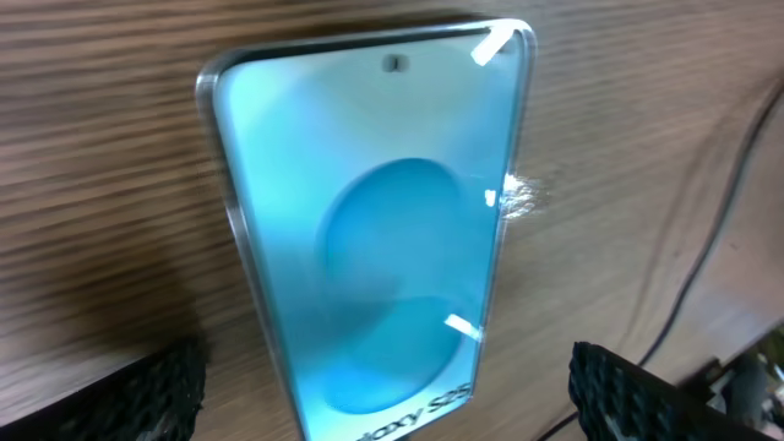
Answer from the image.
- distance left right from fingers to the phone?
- 0.005 m to the left
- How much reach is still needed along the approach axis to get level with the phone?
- 0.012 m
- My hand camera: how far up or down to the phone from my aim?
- 0.055 m up
